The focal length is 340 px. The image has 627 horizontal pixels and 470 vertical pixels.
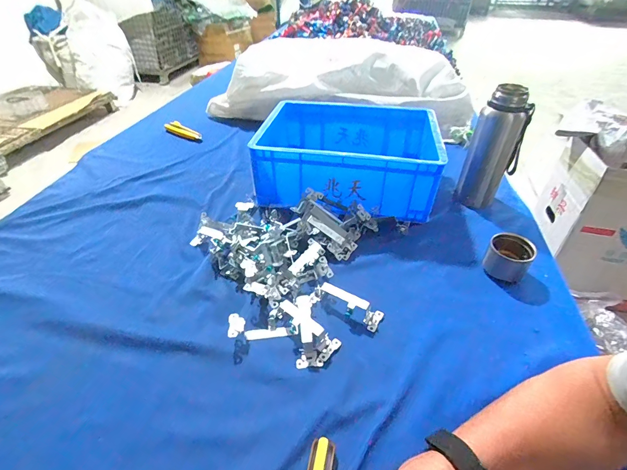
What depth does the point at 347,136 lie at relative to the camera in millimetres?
811

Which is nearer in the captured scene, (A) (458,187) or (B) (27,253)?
(B) (27,253)

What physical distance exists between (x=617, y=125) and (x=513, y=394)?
1.178 metres

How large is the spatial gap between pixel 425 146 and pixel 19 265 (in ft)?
2.700

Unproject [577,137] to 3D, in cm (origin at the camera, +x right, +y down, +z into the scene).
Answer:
(83.2, -30.6, 107.0)

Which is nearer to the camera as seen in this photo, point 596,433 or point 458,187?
point 596,433

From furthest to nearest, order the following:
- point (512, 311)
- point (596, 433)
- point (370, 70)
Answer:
point (370, 70) > point (512, 311) > point (596, 433)

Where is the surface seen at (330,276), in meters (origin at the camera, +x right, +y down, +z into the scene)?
(0.026, 0.063, 0.513)

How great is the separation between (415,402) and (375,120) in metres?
0.599

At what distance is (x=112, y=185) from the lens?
2.441ft

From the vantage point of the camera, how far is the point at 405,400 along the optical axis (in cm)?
40.2

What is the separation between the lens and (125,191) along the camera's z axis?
720mm

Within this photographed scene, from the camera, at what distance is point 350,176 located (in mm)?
597

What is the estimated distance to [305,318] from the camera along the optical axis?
1.440 ft

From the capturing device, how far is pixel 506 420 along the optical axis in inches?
12.18

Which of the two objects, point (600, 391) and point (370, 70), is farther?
point (370, 70)

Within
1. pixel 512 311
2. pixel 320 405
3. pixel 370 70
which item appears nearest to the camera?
pixel 320 405

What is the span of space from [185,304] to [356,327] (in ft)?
0.817

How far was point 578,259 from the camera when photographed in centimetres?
114.0

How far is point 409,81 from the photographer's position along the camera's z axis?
0.907 m

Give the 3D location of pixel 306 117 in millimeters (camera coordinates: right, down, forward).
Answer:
(-15, -275, 793)

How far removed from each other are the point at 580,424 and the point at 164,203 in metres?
0.702

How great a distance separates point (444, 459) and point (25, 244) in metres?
0.708
